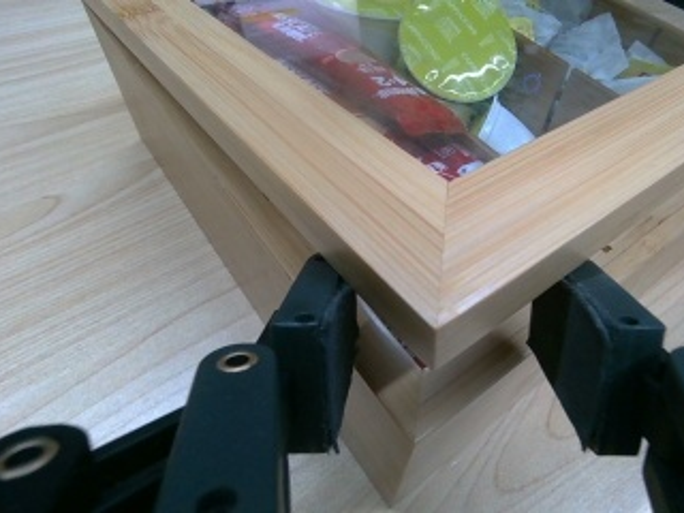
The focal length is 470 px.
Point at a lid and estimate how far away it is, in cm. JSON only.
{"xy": [458, 43], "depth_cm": 20.0}
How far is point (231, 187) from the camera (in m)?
0.126
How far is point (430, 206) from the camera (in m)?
0.076
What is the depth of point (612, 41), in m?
0.216
